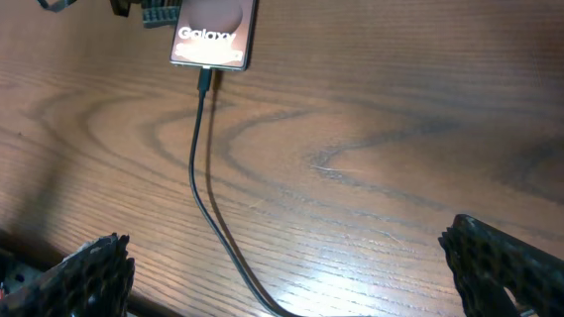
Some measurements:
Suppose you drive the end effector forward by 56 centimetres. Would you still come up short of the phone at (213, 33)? No.
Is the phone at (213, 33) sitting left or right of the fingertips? left
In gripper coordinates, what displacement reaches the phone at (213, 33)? Left 6.6 centimetres, then up 3.1 centimetres, then forward 27.5 centimetres.
